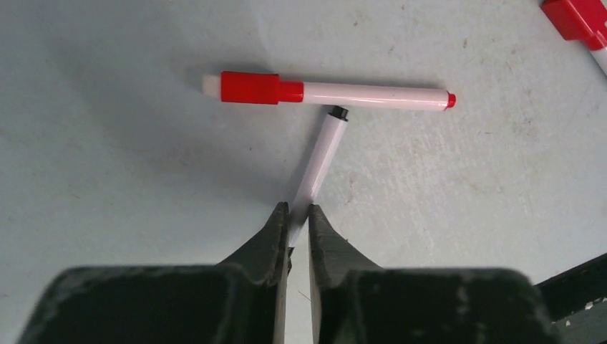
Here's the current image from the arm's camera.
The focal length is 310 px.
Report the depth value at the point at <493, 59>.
That's 14.5 centimetres.
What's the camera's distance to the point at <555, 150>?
Its depth is about 16.6 centimetres.
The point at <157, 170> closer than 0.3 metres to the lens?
yes
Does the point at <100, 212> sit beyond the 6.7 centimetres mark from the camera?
yes
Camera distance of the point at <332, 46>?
I'd estimate 13.4 centimetres.
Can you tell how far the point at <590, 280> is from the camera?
Somewhere near 20.5 centimetres.
